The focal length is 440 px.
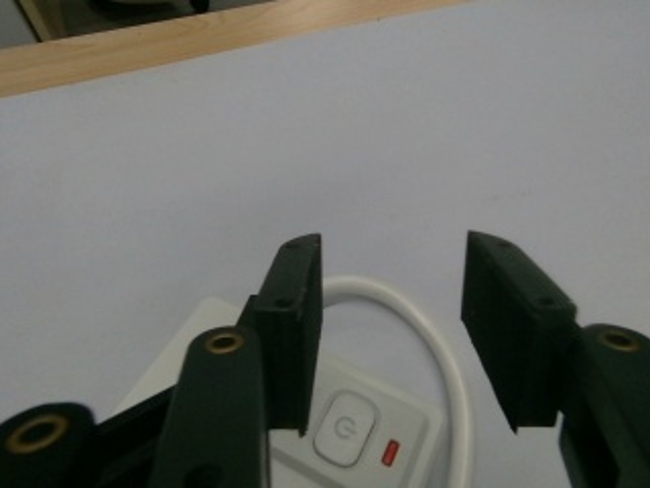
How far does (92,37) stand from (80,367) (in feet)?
0.882

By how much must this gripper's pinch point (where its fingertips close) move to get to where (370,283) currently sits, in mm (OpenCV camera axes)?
(2, 8, 56)

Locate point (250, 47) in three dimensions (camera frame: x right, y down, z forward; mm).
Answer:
(-47, -127, 287)

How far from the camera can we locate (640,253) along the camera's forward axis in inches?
7.34

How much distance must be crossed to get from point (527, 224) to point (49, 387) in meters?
0.200

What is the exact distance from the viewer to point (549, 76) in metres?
0.269

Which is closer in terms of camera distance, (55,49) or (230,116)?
(230,116)

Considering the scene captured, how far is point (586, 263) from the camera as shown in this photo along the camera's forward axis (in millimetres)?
183

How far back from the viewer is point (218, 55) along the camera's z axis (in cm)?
28.1

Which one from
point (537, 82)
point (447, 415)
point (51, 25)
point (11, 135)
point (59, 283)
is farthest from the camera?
point (51, 25)

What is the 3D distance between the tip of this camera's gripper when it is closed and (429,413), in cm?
4.5

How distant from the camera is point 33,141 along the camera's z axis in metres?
0.232

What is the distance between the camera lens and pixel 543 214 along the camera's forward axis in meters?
0.200

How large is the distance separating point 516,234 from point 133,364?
6.49 inches

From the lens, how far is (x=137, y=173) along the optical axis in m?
0.218

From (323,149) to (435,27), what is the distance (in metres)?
0.150

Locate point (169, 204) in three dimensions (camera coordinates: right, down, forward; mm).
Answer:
(-71, -18, 206)

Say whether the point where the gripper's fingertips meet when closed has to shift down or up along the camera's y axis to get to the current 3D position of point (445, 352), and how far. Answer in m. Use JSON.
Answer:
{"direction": "down", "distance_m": 0.031}

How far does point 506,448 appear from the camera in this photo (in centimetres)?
14.0

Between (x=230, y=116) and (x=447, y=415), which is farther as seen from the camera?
(x=230, y=116)

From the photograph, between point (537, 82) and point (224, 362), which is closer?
point (224, 362)

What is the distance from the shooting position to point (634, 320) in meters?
0.167

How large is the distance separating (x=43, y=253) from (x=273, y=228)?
9.5cm

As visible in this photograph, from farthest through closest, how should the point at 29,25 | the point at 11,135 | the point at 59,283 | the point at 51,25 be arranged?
1. the point at 51,25
2. the point at 29,25
3. the point at 11,135
4. the point at 59,283

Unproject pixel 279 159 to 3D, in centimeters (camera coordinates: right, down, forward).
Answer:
(-2.3, -4.2, 22.3)

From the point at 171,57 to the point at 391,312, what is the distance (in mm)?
248

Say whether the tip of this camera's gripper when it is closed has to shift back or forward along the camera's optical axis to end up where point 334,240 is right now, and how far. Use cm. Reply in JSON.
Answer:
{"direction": "forward", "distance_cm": 8.0}
